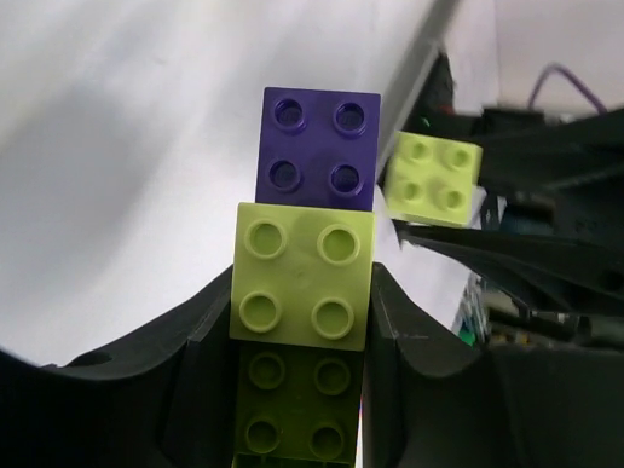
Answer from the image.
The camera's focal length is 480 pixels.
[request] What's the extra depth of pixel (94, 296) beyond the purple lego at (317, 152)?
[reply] 10.5cm
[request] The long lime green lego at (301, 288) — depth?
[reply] 10.9cm
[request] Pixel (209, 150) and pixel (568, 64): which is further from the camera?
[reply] pixel (568, 64)
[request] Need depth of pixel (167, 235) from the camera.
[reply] 25.7cm
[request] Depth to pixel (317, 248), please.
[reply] 10.7cm
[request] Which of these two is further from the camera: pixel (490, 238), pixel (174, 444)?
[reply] pixel (490, 238)
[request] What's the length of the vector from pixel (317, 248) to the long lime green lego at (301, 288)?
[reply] 1.0cm
